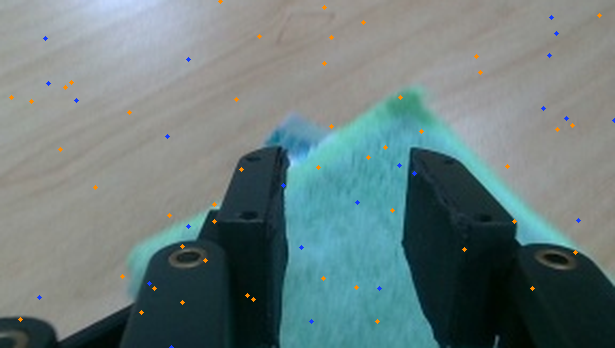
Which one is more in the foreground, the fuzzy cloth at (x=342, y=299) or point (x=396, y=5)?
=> The fuzzy cloth at (x=342, y=299).
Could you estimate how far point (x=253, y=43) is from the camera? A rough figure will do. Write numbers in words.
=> Twenty-one centimetres.
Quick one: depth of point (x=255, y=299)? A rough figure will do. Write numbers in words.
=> Eight centimetres.
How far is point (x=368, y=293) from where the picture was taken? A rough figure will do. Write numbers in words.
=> Fifteen centimetres.
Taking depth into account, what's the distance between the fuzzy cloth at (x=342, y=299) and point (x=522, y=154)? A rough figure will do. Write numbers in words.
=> Nine centimetres.
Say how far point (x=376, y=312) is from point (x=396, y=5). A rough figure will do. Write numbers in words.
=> Fifteen centimetres.
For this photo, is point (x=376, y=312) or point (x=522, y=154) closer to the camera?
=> Point (x=376, y=312).
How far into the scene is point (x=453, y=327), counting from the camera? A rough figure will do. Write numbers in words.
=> Eight centimetres.
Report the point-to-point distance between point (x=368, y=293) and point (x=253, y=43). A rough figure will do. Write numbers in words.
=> Twelve centimetres.
